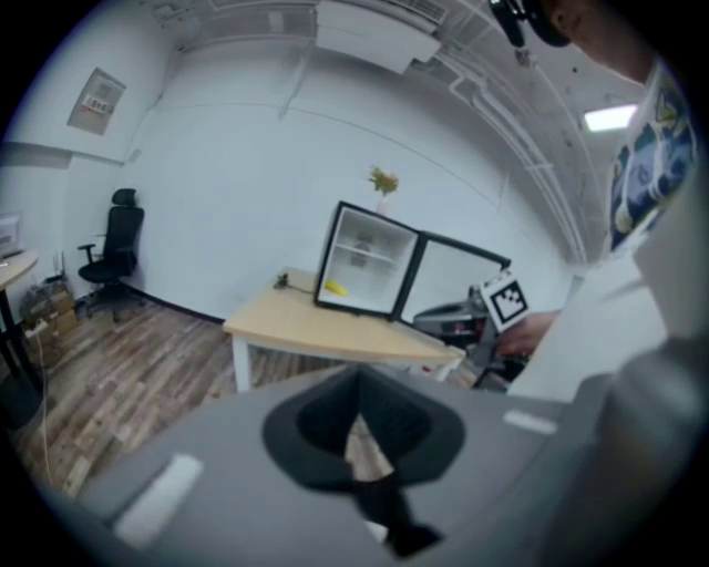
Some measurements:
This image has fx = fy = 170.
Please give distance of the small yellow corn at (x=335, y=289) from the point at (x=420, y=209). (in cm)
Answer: 123 cm
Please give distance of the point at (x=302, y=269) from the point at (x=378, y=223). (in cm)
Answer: 89 cm
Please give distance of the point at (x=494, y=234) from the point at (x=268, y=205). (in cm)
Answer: 261 cm
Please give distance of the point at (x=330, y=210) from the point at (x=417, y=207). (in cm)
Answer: 82 cm
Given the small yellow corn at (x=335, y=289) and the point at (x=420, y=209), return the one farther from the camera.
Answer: The point at (x=420, y=209)
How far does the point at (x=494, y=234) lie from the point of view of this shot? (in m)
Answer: 1.78 m
